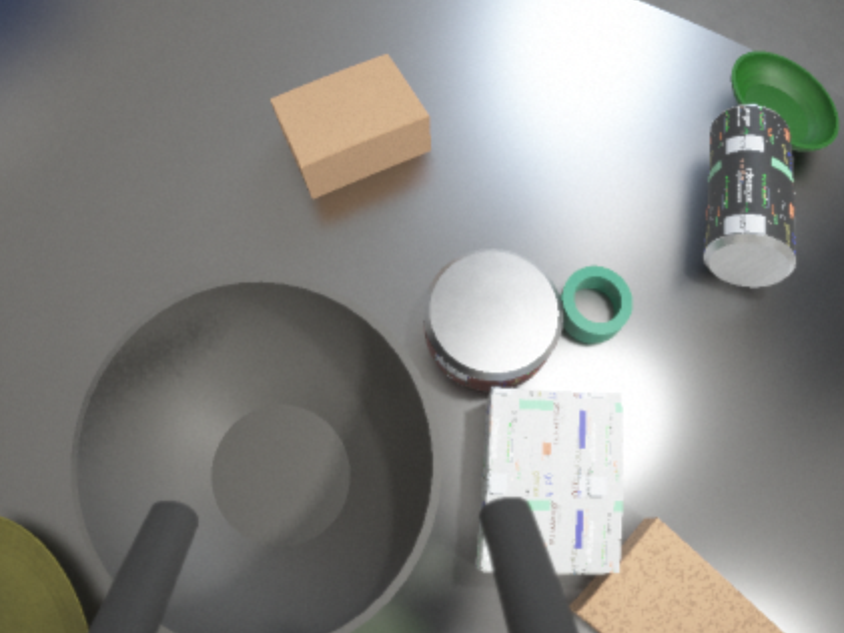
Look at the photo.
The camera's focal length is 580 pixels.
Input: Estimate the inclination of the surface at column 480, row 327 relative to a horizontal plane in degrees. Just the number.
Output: 0
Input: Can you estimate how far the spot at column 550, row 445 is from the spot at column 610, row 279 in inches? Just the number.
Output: 5
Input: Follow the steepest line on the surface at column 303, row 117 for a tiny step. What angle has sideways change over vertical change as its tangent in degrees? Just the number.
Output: 90
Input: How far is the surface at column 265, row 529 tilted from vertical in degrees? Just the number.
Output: 90
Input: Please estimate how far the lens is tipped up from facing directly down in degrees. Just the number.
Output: 21
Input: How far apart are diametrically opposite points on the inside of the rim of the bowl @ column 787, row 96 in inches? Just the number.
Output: 4
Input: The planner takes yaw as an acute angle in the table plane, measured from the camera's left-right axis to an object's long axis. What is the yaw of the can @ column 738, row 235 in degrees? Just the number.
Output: 72
